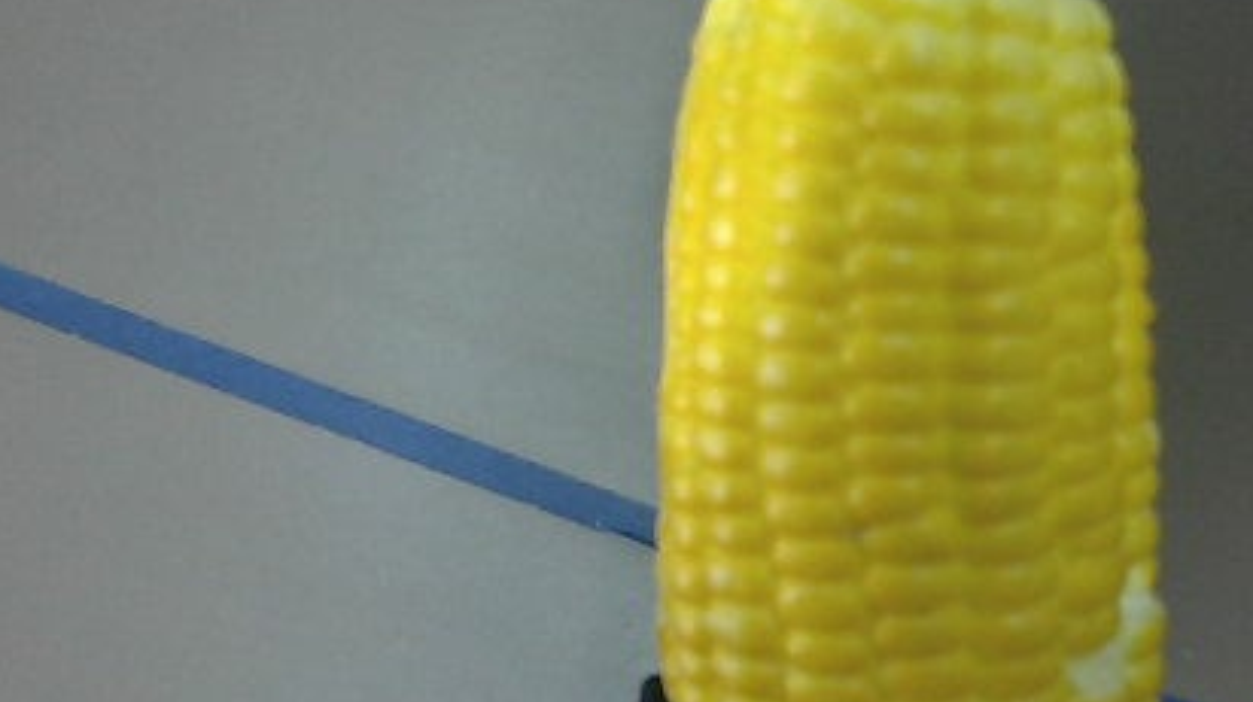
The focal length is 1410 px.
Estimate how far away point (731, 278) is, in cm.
13.1
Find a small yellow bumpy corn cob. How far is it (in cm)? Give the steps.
Pixel: (910, 627)
Opposite edges: (667, 273), (1145, 273)
Span in the image = 1145 - 667 = 478 px
Actual span ≈ 4.6 cm
Depth = focal length × actual span / span in the image = 1410 × 4.6 / 478 = 13.6 cm
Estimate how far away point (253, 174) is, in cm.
30.4
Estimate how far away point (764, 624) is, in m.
0.13
